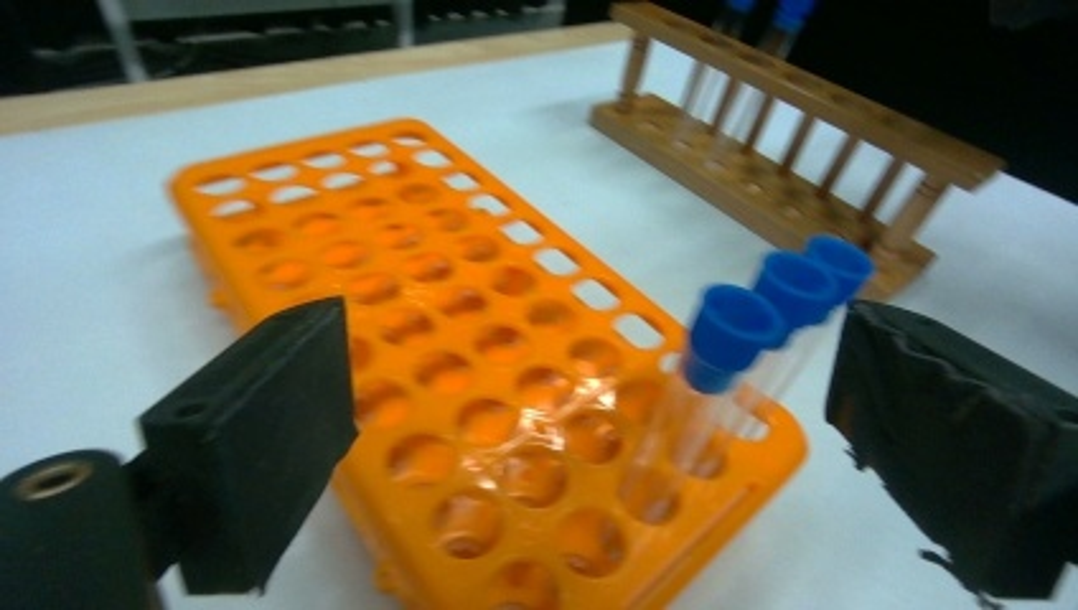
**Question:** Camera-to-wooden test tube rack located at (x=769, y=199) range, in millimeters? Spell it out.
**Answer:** three hundred fifty millimetres

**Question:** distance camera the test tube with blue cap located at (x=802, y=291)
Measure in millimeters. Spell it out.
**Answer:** one hundred twenty-three millimetres

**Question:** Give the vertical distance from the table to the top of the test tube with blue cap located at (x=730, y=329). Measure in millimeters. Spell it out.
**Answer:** one hundred sixteen millimetres

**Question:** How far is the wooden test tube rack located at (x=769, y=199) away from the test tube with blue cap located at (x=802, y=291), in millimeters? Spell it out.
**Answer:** two hundred fifty-one millimetres

